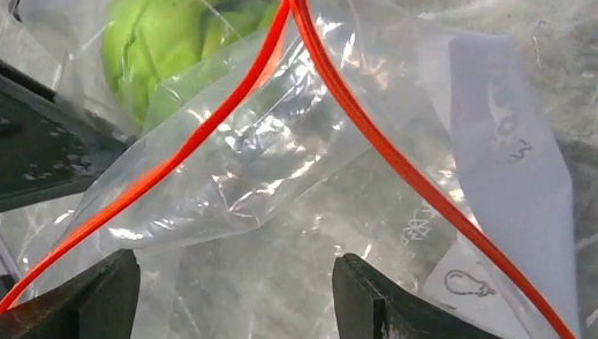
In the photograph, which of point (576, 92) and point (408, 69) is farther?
point (408, 69)

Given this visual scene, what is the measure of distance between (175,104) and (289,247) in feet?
0.24

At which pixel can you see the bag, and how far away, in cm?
[265, 158], 19.0 cm

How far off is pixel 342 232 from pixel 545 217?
0.225ft

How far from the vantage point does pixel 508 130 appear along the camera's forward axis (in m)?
0.14

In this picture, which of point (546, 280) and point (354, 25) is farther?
point (354, 25)

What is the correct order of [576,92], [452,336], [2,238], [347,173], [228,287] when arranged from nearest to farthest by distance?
[452,336] < [576,92] < [347,173] < [228,287] < [2,238]

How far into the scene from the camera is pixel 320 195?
191 millimetres

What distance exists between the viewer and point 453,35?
15.4 centimetres

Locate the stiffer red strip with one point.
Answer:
(415, 178)

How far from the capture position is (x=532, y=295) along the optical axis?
138 mm

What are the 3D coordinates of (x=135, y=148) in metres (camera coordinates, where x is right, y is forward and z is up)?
(-0.054, 0.161, 0.007)

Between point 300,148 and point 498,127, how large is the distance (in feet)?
0.22

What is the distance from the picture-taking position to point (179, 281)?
0.815 feet

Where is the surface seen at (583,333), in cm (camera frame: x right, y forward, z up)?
(7.5, 13.6, -4.4)

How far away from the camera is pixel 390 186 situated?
17.2cm

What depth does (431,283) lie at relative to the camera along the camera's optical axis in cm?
16.2

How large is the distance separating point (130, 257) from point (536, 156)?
11.4 cm

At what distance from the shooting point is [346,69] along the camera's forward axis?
16.9cm
